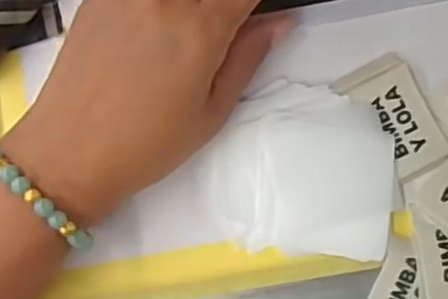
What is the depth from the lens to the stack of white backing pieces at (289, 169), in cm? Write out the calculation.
Edges: (206, 169), (394, 169)
Physical size across the line of sight ≈ 8.9 cm
Size in the image = 394 − 206 = 188 px
Focal length ≈ 630 px
Distance = focal length × physical size ÷ size in the image = 630 × 8.9 ÷ 188 = 29.8 cm
